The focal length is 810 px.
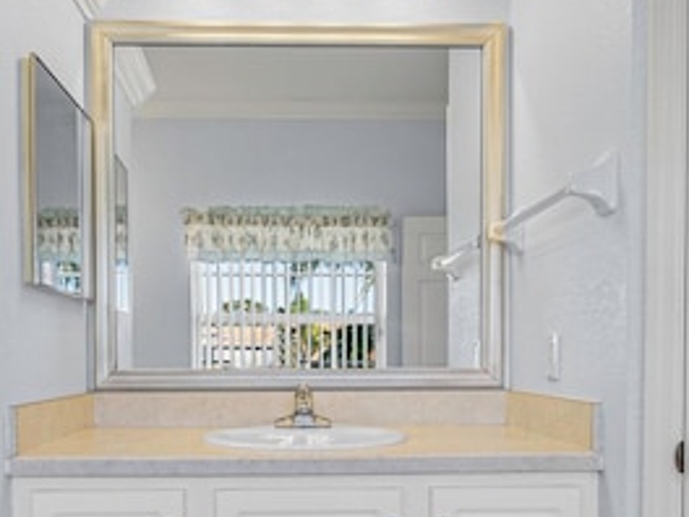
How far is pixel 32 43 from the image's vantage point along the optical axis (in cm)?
184

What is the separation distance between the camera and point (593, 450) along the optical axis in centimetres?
163

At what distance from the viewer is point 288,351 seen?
7.23 feet

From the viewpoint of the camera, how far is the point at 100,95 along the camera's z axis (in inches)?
87.5

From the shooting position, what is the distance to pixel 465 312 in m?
2.24

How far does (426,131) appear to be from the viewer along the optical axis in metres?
2.30

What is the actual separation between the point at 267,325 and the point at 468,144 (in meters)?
0.73

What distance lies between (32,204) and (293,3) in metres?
0.96

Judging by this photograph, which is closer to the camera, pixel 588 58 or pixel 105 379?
pixel 588 58

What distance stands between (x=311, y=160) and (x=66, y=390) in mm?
900

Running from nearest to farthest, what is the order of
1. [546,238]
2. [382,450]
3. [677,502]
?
[677,502] < [382,450] < [546,238]

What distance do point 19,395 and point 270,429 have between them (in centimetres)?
63

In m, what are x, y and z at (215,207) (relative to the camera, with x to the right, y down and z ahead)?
(-0.36, -0.13, 2.25)

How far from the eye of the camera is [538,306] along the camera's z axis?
2021 mm

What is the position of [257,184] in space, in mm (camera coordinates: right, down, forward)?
(-246, -191, 2262)

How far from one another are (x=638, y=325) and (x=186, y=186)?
127 centimetres

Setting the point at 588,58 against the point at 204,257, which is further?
the point at 204,257

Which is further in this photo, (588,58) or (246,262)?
(246,262)

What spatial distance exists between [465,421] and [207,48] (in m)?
1.24

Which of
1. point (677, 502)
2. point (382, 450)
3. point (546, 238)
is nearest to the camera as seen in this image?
point (677, 502)

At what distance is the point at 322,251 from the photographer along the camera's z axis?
2251 mm

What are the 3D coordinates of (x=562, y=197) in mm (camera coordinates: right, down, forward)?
(437, -113, 1714)

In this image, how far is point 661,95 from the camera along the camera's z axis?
1.49 meters
